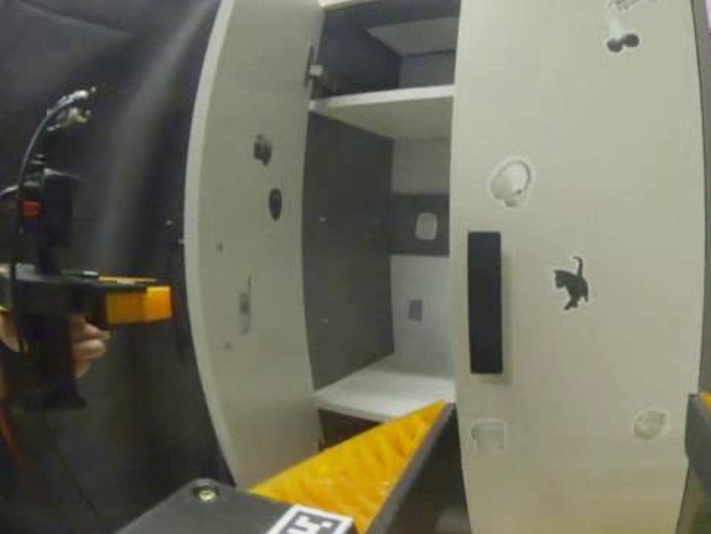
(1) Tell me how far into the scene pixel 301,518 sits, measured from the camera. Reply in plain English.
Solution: 8.9 cm or so.
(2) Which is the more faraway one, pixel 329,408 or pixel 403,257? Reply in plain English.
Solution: The more distant is pixel 403,257.
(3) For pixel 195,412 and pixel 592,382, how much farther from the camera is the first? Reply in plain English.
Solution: Pixel 195,412 is farther by 55.0 cm.
